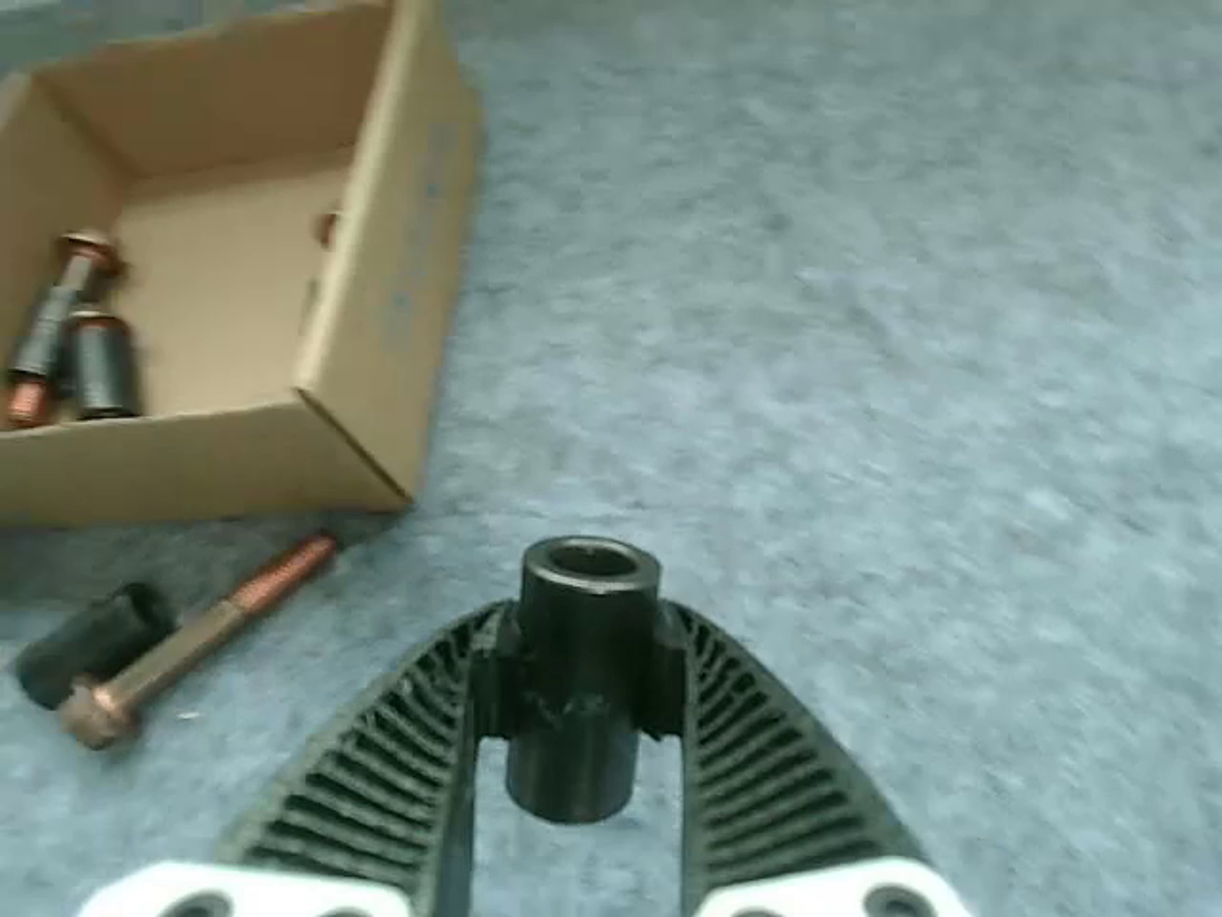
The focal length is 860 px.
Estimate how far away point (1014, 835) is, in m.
0.16
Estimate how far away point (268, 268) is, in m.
0.29
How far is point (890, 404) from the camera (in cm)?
21.3
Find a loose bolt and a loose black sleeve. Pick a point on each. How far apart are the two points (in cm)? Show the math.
Loose bolt: at (189, 640), depth ≈ 21.6 cm
Loose black sleeve: at (84, 646), depth ≈ 21.6 cm
Gap in the image plane ≈ 2.7 cm
Depth gap = 21.6 - 21.6 = 0.0 cm
Straight-line distance = √(gap in the image plane² + depth gap²) = √(2.7² + 0.0²) = 2.7 cm
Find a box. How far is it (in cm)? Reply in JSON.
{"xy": [411, 228], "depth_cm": 23.8}
